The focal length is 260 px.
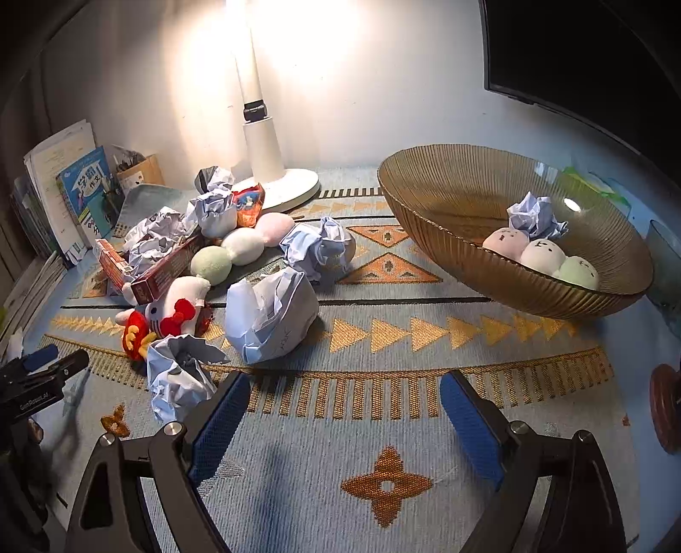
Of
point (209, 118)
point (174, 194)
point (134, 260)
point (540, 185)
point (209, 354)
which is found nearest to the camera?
point (209, 354)

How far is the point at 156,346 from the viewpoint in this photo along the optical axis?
0.436ft

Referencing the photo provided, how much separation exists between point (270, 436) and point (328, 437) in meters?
0.034

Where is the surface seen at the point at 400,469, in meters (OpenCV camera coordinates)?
(0.029, 0.086, 0.114)

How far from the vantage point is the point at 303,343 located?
6.96 inches

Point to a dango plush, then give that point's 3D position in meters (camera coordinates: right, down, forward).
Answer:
(541, 257), at (0.160, -0.036, 0.168)

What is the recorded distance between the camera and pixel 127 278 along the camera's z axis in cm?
20.0

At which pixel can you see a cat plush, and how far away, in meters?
[175, 311], 0.164 meters

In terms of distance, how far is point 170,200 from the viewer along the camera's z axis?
0.426 meters

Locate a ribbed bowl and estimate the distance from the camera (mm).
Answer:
[447,200], 275 mm

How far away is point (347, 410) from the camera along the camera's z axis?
141 mm

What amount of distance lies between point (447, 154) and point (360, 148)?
18.3 centimetres

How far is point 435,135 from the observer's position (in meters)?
0.359

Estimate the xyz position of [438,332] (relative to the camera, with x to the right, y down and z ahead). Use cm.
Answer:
(6.5, 2.1, 17.2)

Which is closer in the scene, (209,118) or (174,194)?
(209,118)

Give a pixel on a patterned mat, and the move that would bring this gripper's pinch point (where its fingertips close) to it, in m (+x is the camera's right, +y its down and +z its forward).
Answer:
(426,340), offset (0.054, -0.010, 0.039)

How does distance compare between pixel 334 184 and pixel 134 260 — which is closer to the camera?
pixel 134 260

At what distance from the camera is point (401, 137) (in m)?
0.371

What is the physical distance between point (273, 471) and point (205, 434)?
7.1 centimetres

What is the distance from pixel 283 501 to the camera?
0.345 ft

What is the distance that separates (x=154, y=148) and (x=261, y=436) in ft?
1.945
